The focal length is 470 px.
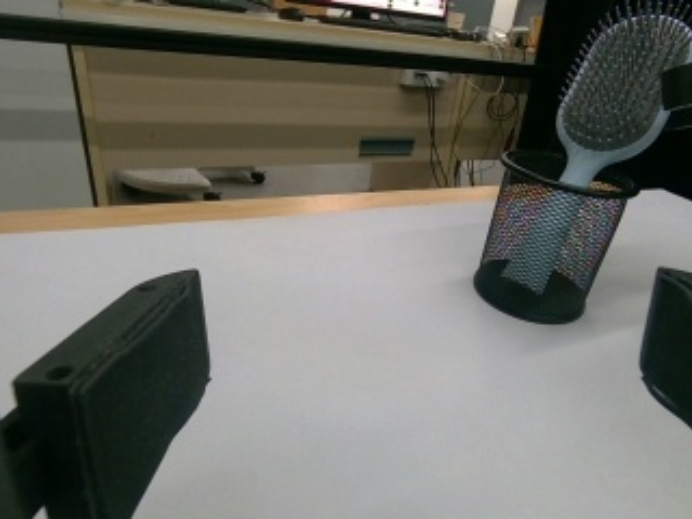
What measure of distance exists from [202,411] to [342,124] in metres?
1.386

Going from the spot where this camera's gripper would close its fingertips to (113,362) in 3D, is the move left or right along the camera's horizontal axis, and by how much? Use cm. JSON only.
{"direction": "left", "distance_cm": 4.7}

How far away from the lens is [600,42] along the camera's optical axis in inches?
12.50

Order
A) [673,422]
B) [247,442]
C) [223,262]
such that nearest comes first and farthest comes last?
[247,442]
[673,422]
[223,262]

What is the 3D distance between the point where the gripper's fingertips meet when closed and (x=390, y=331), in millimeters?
183

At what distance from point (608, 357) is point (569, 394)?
0.055 metres

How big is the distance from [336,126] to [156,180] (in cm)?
79.4

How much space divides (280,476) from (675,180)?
1.199m

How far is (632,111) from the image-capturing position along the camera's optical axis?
0.998ft

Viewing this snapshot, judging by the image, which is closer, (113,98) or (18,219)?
(18,219)

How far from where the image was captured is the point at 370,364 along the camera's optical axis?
0.263 meters

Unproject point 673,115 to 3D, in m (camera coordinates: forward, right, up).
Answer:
(0.340, 0.248, 0.109)

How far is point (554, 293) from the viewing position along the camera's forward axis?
0.306m

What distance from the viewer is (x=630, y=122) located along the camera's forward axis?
304 mm

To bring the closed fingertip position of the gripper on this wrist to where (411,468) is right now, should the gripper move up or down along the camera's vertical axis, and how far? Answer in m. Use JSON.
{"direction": "down", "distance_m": 0.084}

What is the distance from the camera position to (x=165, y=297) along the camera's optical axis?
8.2cm

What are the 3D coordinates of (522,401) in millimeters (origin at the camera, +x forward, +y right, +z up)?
(245, 94, -76)

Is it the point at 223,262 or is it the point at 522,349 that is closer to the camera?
the point at 522,349

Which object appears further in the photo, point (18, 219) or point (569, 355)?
point (18, 219)

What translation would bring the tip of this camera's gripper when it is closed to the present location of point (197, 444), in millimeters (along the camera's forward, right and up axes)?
(94, -80, -73)

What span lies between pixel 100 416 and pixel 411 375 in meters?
0.211

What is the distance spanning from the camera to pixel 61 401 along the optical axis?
0.190 ft

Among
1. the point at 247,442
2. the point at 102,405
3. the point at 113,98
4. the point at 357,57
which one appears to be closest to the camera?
the point at 102,405

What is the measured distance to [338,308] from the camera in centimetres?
31.0

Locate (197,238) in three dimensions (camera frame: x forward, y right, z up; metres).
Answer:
(0.377, -0.116, 0.016)

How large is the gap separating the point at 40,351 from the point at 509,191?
0.936 ft

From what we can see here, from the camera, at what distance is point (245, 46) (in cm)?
102.1
